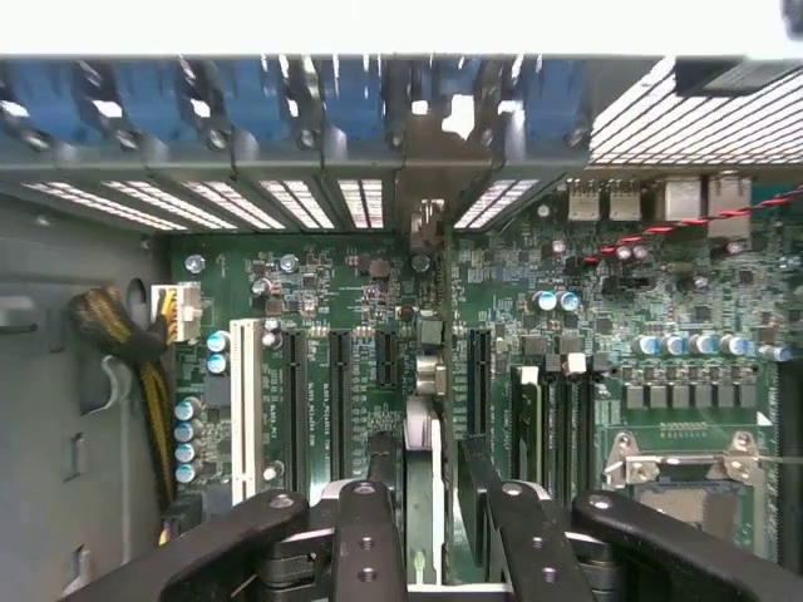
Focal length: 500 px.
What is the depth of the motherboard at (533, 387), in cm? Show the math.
Actual span ~ 27.5 cm
Edges: (175, 395), (777, 382)
Span in pixels = sqrt((777 - 175)**2 + (395 - 382)**2) = 602 px
Depth = focal length * actual span / span in pixels = 500 * 27.5 / 602 = 22.8 cm
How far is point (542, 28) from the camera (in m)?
0.072
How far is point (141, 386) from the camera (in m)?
0.200
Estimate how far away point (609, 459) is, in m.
0.223
